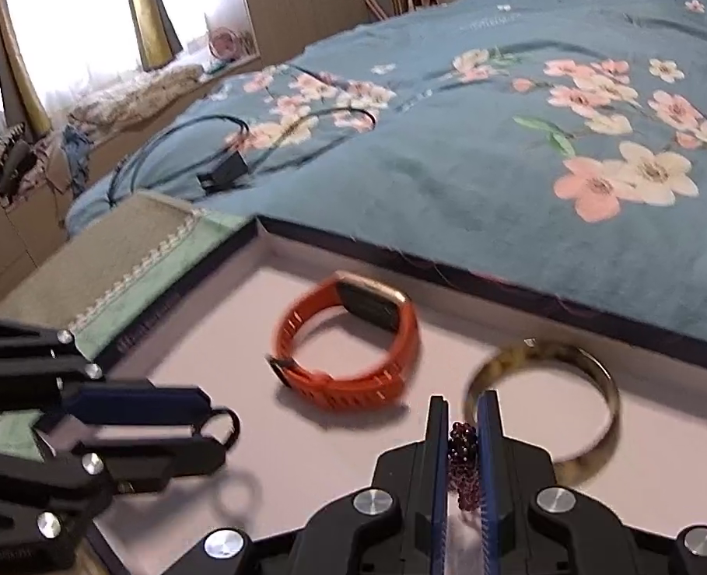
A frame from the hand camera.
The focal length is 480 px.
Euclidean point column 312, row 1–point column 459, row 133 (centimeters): 237
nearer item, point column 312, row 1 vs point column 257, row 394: point column 257, row 394
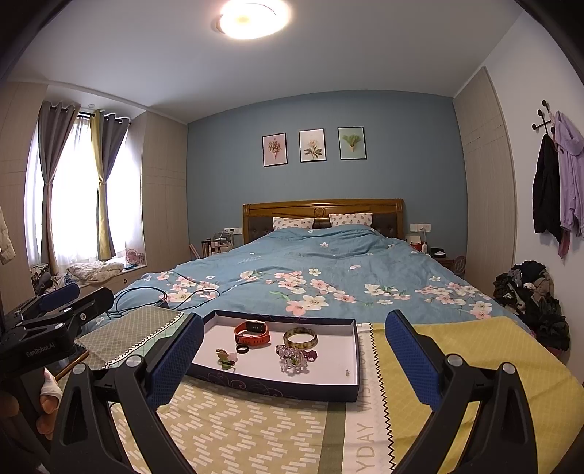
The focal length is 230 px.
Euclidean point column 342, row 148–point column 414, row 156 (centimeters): 83
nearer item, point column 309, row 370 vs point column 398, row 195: point column 309, row 370
